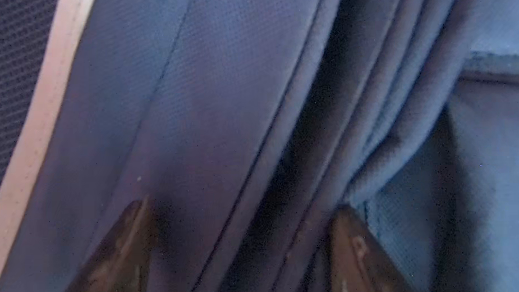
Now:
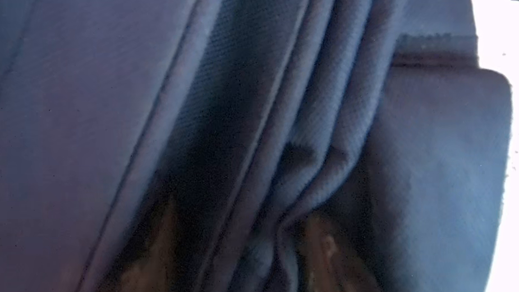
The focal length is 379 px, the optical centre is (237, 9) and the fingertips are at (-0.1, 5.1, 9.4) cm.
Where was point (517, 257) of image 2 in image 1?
out of view
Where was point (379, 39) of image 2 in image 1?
[453, 41]
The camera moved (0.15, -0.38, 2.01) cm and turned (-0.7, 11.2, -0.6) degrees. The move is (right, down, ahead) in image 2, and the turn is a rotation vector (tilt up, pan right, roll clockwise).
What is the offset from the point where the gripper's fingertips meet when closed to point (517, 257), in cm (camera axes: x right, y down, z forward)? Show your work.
In image 1: out of view, so can't triangulate
Depth ~ 13.6 cm
Right of the camera ~ 10.1 cm
Down from the camera ~ 8.4 cm
Offset = (right, down, depth) - fingertips = (10.1, 8.4, 13.6) - (-0.1, 5.1, 9.4) = (10.2, 3.3, 4.2) cm
Would closing now pinch that exact spot? no
